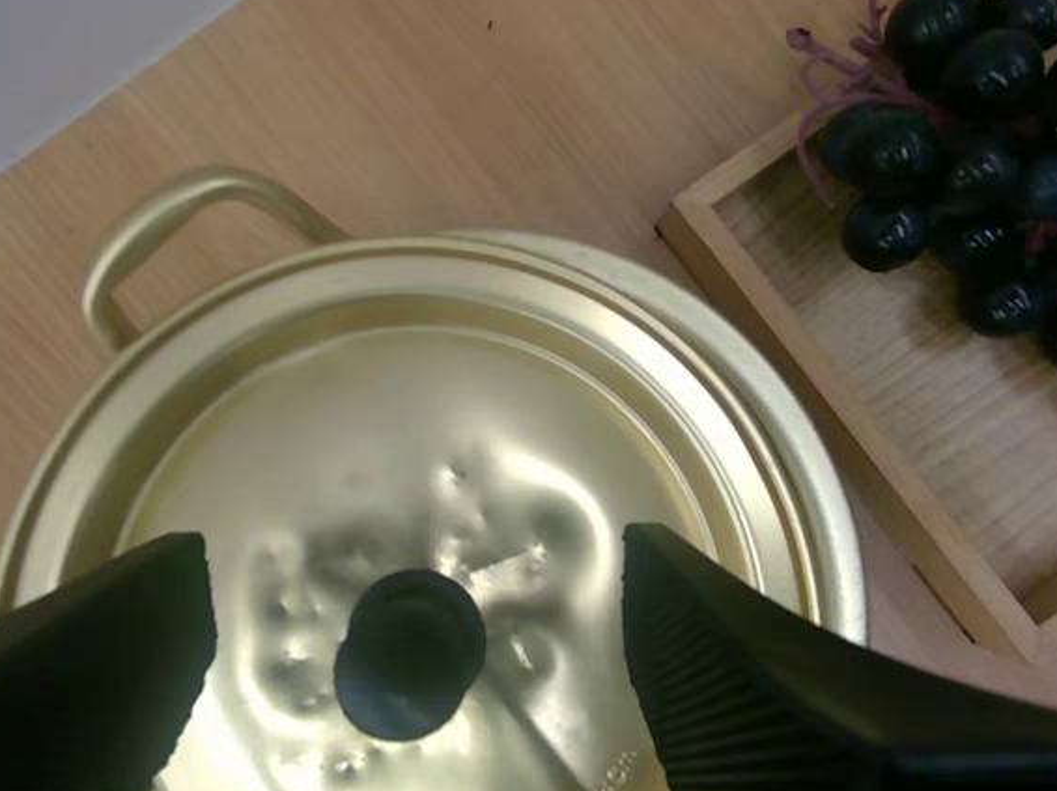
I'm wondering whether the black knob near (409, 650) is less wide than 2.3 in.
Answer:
yes
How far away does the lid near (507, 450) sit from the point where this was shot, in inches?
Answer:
6.2 in
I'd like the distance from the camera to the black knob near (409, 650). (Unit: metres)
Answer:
0.125 m
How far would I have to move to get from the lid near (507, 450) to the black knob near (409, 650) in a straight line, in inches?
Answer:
1.9 in
